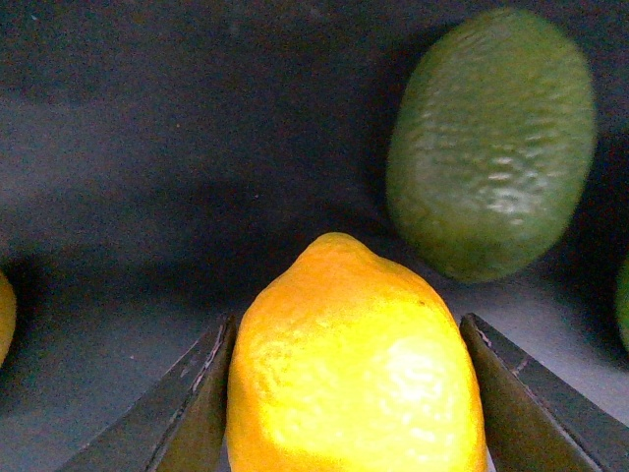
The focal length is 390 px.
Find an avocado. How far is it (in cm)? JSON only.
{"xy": [491, 143], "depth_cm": 10.3}
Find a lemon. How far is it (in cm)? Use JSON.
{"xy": [354, 364], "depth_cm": 7.6}
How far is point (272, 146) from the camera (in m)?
0.15
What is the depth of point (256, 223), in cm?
15.3
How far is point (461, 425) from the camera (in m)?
0.08
